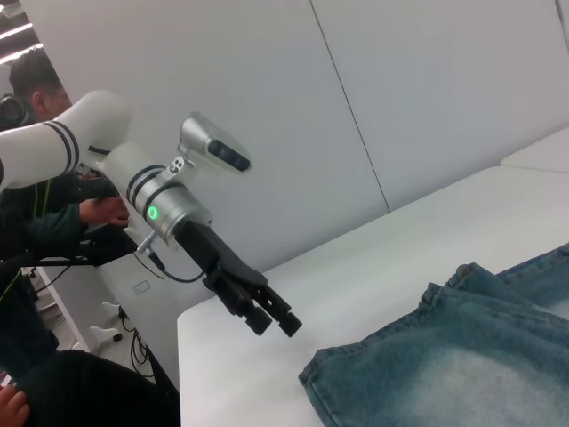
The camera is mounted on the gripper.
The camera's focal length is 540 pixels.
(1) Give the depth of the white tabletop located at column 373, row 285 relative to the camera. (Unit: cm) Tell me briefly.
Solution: 66.2 cm or so.
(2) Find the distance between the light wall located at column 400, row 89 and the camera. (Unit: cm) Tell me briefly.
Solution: Looks like 89.3 cm.
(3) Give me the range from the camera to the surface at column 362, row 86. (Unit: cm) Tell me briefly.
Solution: 88.0 cm from the camera.
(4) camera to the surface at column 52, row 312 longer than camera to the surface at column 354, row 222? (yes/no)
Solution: Yes.
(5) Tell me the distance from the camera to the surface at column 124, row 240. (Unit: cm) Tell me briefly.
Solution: Somewhere near 164.5 cm.
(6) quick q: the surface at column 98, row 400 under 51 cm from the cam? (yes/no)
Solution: No.
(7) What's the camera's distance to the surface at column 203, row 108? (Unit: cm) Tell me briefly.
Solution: It's about 83.6 cm away.
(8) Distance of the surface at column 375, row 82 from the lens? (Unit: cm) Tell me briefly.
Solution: 88.3 cm or so.
